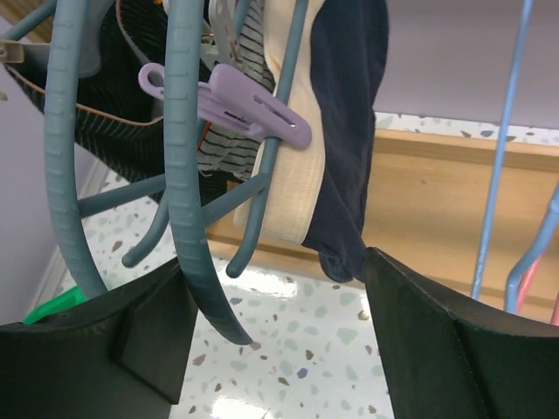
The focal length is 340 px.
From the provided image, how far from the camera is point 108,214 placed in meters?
0.639

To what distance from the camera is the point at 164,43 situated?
28.0 cm

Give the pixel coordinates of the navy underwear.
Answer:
(349, 131)

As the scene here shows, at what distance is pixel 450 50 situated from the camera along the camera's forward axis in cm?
44.8

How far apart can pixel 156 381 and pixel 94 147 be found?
0.772 ft

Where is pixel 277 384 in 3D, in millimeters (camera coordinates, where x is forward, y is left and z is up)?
(488, 13, -242)

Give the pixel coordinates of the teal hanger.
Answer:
[188, 218]

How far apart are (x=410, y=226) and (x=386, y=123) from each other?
0.188m

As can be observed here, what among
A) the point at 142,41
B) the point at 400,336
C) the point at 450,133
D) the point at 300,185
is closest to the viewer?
the point at 400,336

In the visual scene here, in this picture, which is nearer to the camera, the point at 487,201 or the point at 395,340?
the point at 395,340

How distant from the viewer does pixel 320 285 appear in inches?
20.49

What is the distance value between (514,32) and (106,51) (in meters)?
0.441

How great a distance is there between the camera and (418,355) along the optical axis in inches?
3.57

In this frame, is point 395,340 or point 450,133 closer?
point 395,340

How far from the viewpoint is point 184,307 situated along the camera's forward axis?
12.3cm

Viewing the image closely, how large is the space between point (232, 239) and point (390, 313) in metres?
0.464

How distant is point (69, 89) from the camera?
0.104m

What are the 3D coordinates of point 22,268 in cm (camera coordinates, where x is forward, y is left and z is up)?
(62.9, 49.0, -9.9)

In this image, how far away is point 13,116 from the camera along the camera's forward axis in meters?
0.569
